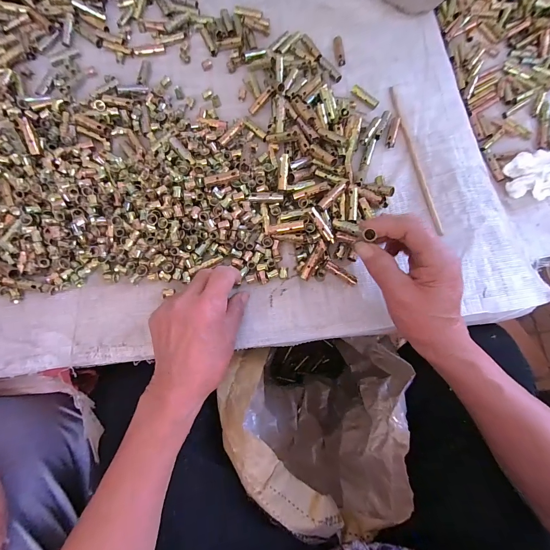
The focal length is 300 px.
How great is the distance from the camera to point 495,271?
0.331 m

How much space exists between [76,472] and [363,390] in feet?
1.207

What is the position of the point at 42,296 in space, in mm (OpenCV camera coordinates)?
(-249, 23, 319)

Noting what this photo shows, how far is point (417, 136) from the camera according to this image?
15.22 inches

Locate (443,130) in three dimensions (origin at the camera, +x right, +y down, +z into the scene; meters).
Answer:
(0.217, -0.186, 0.383)

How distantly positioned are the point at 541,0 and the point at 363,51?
0.259 metres

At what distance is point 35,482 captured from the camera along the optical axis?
0.298 m

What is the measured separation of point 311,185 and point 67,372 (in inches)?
12.94

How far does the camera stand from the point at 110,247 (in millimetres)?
333

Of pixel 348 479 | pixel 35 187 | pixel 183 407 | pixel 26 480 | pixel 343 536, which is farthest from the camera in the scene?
pixel 348 479

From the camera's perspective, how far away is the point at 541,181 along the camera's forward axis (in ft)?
1.207

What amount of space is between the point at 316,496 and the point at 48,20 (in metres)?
0.711

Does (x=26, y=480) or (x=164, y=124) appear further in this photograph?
(x=164, y=124)

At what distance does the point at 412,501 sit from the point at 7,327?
0.476m

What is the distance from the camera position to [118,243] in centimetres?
33.5

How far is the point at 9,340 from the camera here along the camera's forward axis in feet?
1.001

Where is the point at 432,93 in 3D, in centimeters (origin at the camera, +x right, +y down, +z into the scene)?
(21.2, -24.4, 40.0)

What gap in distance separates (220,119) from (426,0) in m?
0.351

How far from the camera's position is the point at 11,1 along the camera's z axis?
1.343ft

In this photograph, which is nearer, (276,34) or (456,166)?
(456,166)

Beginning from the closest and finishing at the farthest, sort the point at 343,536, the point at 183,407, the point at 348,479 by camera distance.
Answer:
the point at 183,407 < the point at 343,536 < the point at 348,479

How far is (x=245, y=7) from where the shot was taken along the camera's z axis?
0.439m
